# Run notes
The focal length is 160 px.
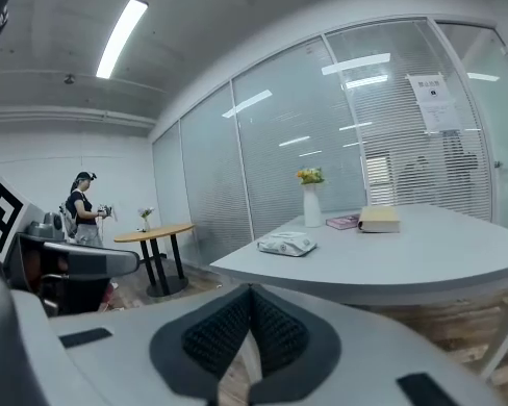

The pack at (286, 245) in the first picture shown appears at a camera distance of 48cm.
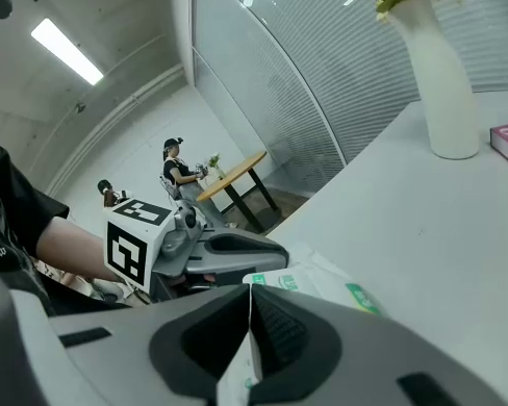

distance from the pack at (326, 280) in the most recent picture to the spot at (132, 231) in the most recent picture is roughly 17cm
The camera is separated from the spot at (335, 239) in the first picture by 55cm.
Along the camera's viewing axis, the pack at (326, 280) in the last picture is 11cm out.
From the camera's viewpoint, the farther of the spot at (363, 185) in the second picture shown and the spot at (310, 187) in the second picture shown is the spot at (310, 187) in the second picture shown.
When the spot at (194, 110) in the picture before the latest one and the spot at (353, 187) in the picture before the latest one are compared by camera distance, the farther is the spot at (194, 110) in the picture before the latest one.
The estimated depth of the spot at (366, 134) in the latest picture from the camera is 73cm.
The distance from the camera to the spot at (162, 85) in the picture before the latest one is 261cm.
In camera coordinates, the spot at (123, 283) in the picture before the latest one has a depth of 181cm.
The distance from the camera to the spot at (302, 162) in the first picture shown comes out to 130cm.
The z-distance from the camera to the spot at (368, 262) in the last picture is 14cm.
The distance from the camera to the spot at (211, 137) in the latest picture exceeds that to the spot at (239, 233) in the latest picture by 269cm.
